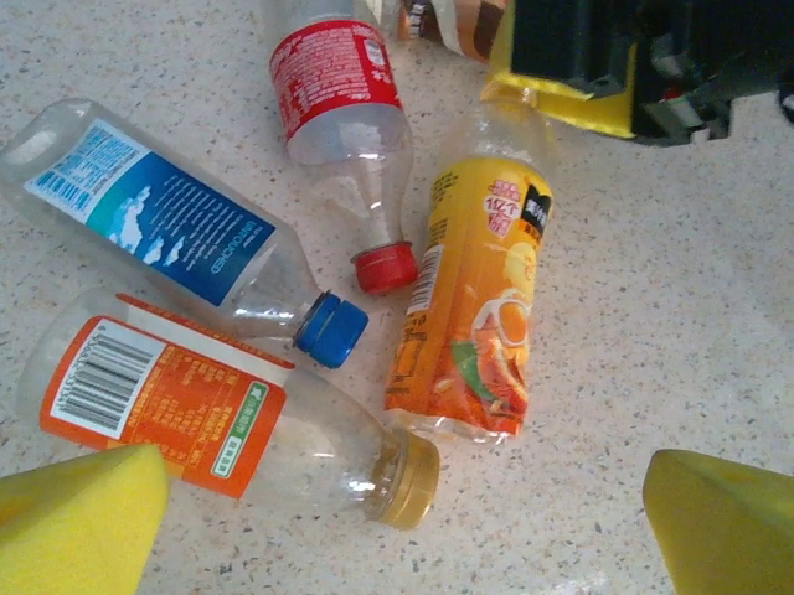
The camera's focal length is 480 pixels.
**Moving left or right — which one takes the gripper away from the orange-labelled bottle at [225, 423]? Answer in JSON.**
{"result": "right"}

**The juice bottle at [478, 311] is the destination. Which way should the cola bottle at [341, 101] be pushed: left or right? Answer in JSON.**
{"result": "right"}

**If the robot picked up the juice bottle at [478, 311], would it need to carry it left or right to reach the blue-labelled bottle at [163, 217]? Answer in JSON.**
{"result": "left"}

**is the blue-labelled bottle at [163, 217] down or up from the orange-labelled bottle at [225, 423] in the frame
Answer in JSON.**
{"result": "up"}

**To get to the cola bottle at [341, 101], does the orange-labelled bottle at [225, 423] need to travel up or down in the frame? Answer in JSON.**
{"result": "up"}

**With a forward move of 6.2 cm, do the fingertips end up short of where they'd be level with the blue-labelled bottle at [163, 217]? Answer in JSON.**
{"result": true}

